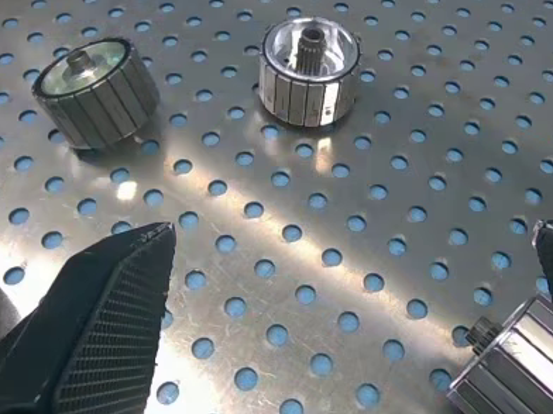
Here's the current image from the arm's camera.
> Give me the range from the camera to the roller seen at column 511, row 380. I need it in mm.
around 136 mm
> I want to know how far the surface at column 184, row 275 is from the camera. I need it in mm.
around 189 mm
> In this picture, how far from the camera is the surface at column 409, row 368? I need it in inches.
around 6.9 in
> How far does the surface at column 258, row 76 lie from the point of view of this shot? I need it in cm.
around 23.7 cm
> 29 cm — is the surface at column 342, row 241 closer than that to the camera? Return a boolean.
true
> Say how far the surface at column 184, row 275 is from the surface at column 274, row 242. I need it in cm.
around 3.3 cm
